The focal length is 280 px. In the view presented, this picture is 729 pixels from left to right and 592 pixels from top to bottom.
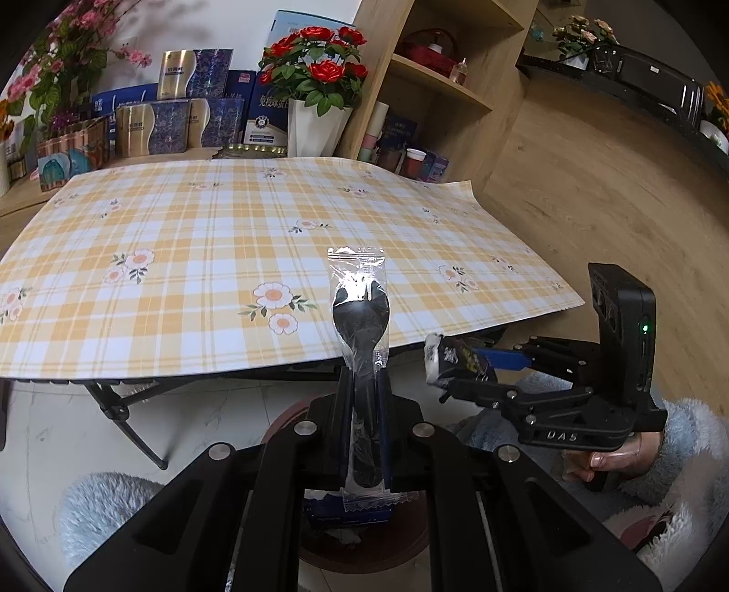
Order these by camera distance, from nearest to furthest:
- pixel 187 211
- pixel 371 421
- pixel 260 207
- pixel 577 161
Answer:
pixel 371 421 → pixel 187 211 → pixel 260 207 → pixel 577 161

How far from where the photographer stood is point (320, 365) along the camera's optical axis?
0.784 feet

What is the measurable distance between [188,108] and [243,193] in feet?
1.562

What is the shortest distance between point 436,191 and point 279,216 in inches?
23.37

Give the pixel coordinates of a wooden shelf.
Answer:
(440, 88)

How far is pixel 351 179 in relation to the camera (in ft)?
2.068

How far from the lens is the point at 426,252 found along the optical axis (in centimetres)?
44.4

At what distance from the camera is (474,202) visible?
0.881m

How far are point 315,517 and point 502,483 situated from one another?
38.8cm

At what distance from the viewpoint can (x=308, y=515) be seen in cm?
31.7

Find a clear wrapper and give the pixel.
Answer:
(360, 314)

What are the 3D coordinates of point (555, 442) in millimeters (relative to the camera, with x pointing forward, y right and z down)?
(121, 113, 82)

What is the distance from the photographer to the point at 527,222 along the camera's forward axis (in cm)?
78.5

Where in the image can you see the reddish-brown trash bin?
(292, 419)

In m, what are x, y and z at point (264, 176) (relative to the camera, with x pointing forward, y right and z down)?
(0.504, -0.200, -0.258)

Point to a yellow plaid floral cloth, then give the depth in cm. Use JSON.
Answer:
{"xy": [228, 255], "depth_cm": 29.4}

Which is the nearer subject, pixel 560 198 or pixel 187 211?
pixel 187 211

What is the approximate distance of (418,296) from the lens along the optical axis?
345 millimetres

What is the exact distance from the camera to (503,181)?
0.845 metres

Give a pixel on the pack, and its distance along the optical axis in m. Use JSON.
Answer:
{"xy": [456, 360], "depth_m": 0.195}

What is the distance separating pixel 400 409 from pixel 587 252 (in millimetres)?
839
